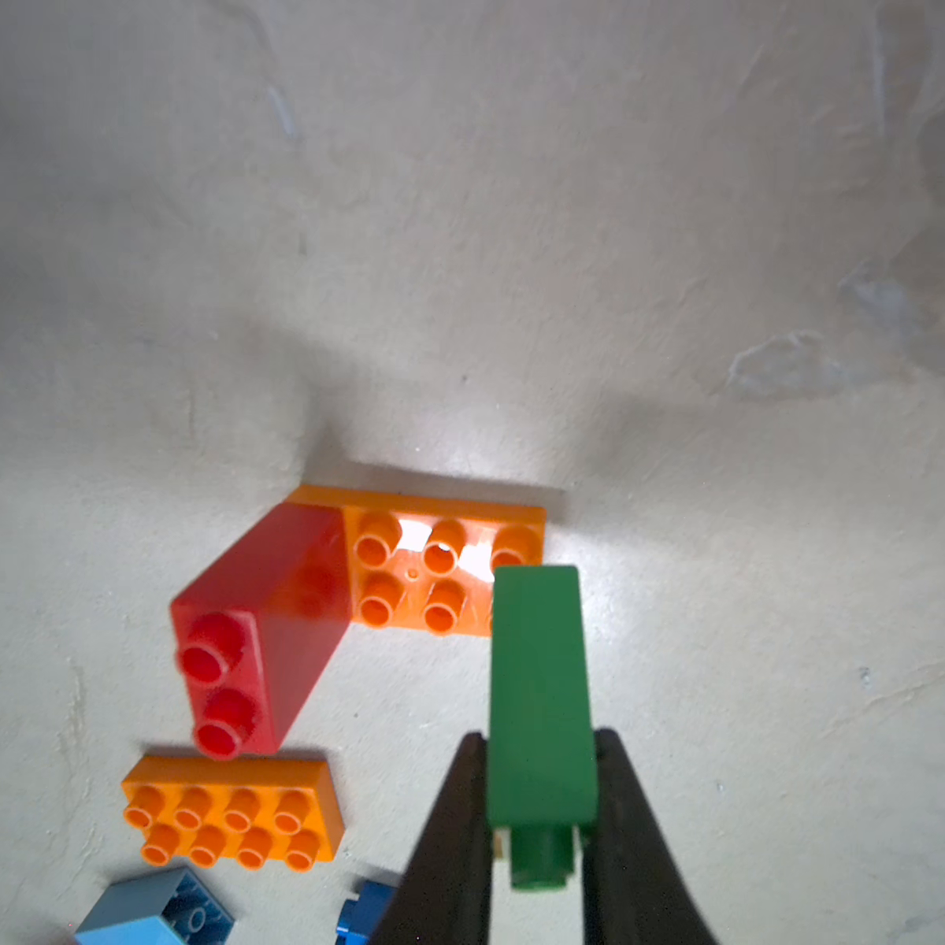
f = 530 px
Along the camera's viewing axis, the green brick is 0.09 m out.
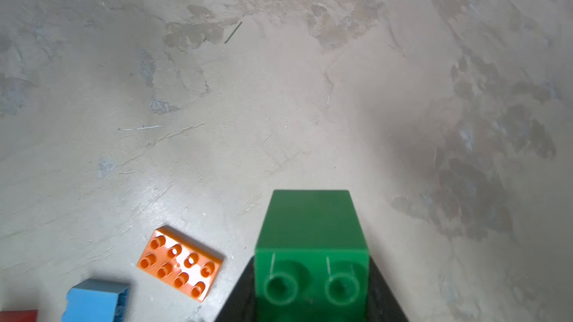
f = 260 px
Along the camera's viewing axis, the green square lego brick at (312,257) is 0.08 m out.
